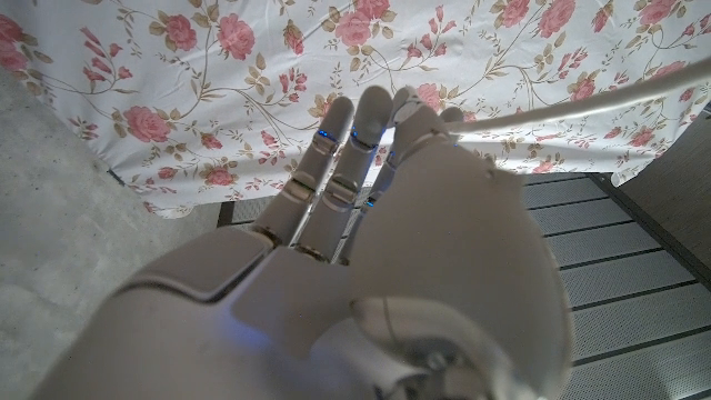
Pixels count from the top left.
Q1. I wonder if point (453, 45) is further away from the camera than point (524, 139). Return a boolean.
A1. false

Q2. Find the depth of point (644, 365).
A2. about 44.8 inches

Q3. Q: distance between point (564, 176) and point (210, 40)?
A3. about 91.3 inches

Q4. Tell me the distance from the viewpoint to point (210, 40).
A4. about 17.1 inches

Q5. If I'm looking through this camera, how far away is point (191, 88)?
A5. about 19.1 inches

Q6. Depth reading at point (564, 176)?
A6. about 73.8 inches

